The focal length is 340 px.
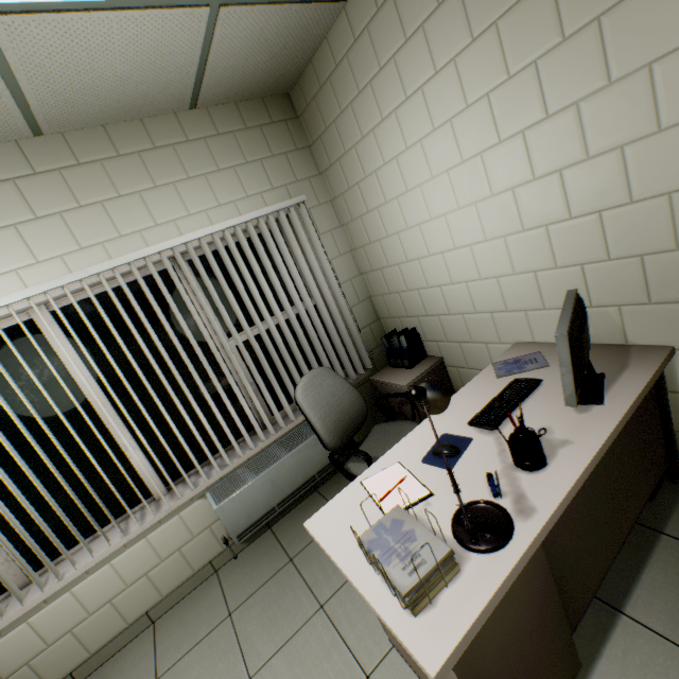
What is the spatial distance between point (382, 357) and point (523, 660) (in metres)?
2.57

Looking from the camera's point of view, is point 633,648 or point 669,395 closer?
point 633,648

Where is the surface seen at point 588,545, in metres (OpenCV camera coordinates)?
(1.07, 0.89, 1.46)

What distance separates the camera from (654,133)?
1.38 metres

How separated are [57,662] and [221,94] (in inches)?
162

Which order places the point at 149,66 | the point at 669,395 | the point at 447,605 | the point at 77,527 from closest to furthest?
the point at 447,605, the point at 669,395, the point at 149,66, the point at 77,527

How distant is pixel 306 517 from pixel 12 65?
3.33 meters

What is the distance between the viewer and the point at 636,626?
57.4 inches

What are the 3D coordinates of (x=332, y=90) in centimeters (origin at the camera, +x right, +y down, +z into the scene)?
(-5, -190, 259)

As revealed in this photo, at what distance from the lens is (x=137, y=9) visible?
1588 mm

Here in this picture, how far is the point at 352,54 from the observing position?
230cm

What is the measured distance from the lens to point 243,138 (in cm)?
280

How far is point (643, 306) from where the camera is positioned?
5.51 feet

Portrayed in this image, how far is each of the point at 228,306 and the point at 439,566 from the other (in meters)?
2.48

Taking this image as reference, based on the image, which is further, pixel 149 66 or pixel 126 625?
pixel 126 625

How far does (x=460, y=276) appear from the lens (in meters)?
2.47

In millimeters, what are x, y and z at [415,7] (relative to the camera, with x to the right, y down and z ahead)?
(415, -1815, 1858)

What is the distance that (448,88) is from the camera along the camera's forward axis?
1.92 meters

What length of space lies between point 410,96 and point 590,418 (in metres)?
2.07

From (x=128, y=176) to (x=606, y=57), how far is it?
277 centimetres

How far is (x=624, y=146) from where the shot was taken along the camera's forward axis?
1.46 m

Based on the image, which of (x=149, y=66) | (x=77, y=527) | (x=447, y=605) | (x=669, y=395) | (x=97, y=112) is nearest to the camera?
(x=447, y=605)

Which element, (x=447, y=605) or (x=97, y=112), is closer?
(x=447, y=605)
